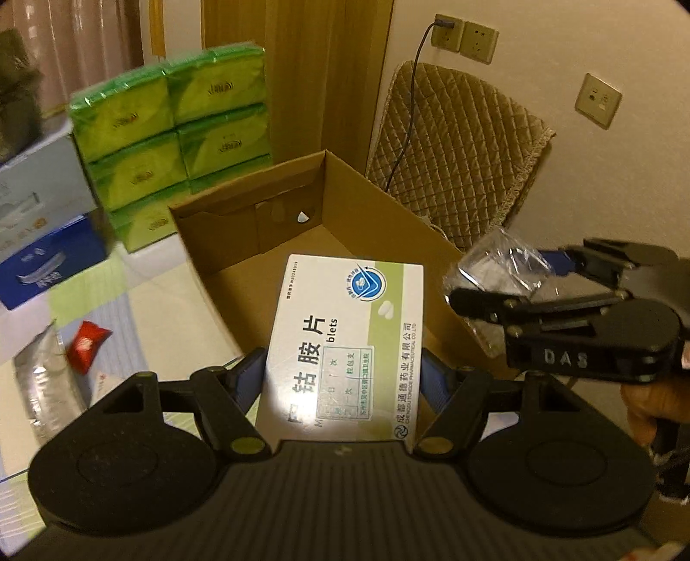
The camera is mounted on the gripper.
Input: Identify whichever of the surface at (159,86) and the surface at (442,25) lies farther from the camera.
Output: The surface at (442,25).
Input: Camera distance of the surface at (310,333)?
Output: Approximately 145 mm.
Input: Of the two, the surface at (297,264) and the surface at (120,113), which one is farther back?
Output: The surface at (120,113).
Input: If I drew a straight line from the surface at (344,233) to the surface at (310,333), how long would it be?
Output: Approximately 321 mm.
